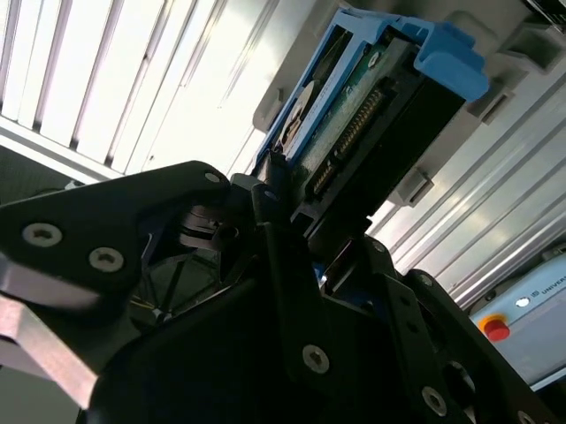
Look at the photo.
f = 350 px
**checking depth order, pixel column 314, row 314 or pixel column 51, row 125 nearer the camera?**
Pixel column 314, row 314

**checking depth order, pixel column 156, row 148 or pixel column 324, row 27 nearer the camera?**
Pixel column 324, row 27

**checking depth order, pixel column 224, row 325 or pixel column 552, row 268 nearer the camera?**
Pixel column 224, row 325

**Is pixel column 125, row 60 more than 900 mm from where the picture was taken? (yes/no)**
No

